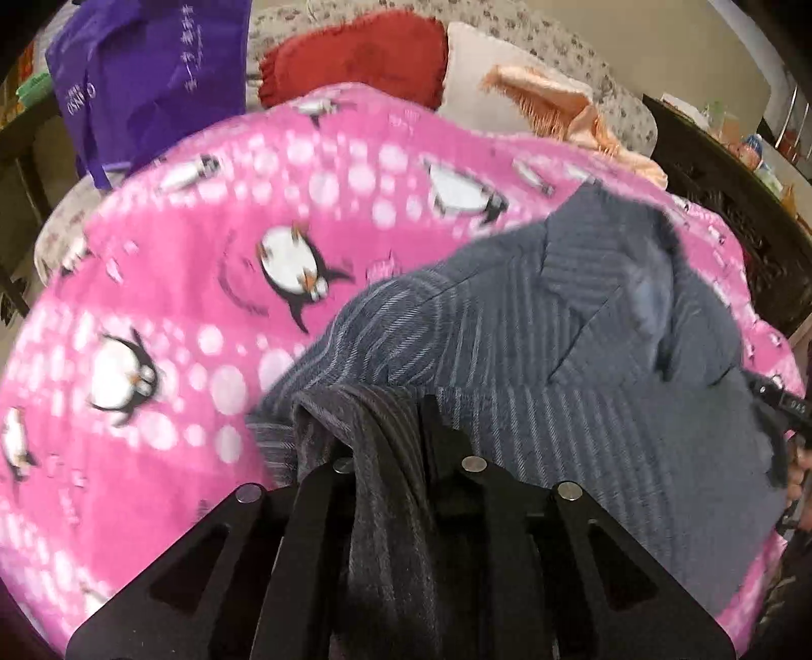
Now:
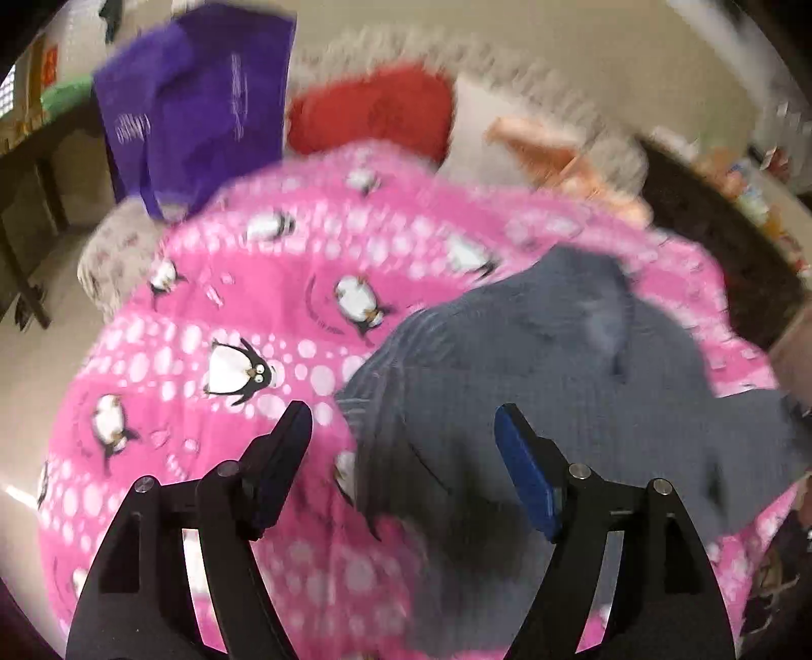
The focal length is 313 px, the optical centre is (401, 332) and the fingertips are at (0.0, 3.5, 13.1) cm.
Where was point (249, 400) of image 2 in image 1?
[134, 421]
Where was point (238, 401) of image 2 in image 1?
[121, 422]
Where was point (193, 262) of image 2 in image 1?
[104, 232]
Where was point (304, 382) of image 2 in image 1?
[202, 394]
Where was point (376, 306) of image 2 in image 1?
[318, 271]
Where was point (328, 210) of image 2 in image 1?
[263, 144]
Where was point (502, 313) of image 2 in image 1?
[511, 280]
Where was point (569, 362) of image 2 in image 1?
[604, 354]
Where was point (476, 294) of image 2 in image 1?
[471, 254]
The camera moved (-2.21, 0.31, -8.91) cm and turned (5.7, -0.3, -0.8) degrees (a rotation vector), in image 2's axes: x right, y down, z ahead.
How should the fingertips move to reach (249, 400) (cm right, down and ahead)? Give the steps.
Same point in image 1: (134, 421)
Lens distortion: too large to triangulate
Depth ≈ 18.4 cm
Right of the camera ≈ -9.9 cm
Down from the camera ≈ 4.5 cm
From the fingertips = (right, down, depth) - fingertips = (-9.9, 4.5, 18.4) - (0.0, 3.5, 13.1) = (-9.9, 1.0, 5.3) cm
Between the fingers? no
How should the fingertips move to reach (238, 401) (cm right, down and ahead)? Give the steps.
Same point in image 1: (121, 422)
Lens distortion: too large to triangulate
Depth ≈ 18.2 cm
Right of the camera ≈ -10.7 cm
Down from the camera ≈ 4.6 cm
From the fingertips = (right, down, depth) - fingertips = (-10.7, 4.6, 18.2) - (0.0, 3.5, 13.1) = (-10.7, 1.1, 5.1) cm
Between the fingers? no
